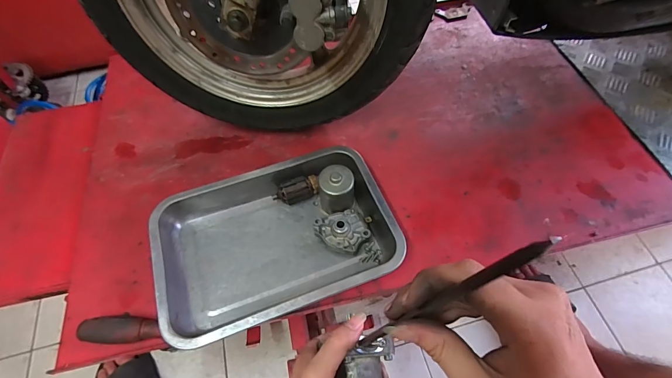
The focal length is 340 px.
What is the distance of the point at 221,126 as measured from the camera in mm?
614

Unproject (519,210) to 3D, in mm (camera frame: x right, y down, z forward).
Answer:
(273, 33, 513)

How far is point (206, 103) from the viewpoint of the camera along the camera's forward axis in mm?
533

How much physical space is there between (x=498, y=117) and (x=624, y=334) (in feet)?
1.77

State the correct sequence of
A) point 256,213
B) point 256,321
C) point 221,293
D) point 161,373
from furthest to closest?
1. point 161,373
2. point 256,213
3. point 221,293
4. point 256,321

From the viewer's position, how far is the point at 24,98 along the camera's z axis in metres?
0.93

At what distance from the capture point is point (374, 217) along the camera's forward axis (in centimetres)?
49.6

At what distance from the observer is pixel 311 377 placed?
0.27m

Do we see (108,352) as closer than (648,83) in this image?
Yes

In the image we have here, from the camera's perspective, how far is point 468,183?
1.772ft

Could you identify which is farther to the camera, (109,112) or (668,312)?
(668,312)

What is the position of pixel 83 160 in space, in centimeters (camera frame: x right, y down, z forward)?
(-42.9, -4.8, 58.5)

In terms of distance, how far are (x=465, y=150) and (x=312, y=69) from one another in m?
0.28

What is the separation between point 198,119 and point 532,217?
578mm

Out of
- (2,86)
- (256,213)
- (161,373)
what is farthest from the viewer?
(2,86)

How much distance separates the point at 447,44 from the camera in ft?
2.33

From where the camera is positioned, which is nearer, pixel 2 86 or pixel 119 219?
pixel 119 219

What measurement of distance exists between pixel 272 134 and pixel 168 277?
28.1 centimetres

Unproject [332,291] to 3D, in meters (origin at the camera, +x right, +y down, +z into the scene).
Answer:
(-0.004, 0.123, 0.416)

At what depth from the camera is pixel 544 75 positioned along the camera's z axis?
0.66 m

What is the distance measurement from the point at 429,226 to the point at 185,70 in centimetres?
42.3

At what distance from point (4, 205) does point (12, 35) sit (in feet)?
2.89

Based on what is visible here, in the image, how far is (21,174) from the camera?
0.59 m
